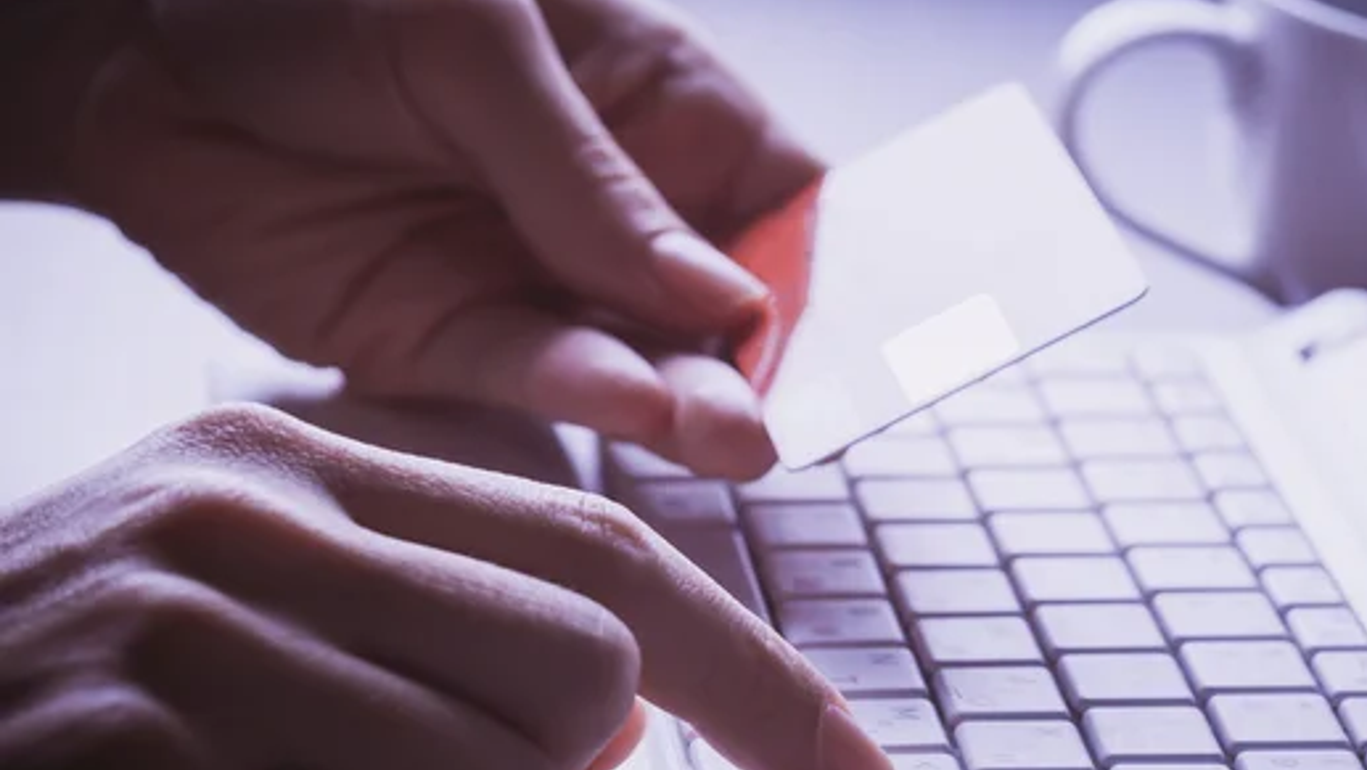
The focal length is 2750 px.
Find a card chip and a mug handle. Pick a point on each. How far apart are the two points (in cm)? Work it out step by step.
Card chip: pixel (950, 347), depth ≈ 45.9 cm
Mug handle: pixel (1122, 41), depth ≈ 56.3 cm
Difference in the image plane ≈ 7.9 cm
Depth difference = 56.3 - 45.9 = 10.4 cm
Distance = sqrt(difference in the image plane^2 + depth difference^2) = sqrt(7.9^2 + 10.4^2) = 13.1 cm
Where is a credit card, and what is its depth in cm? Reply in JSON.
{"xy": [924, 271], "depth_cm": 47.6}
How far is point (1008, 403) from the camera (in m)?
0.500
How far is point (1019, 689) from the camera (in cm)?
43.0
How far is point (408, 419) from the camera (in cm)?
49.2
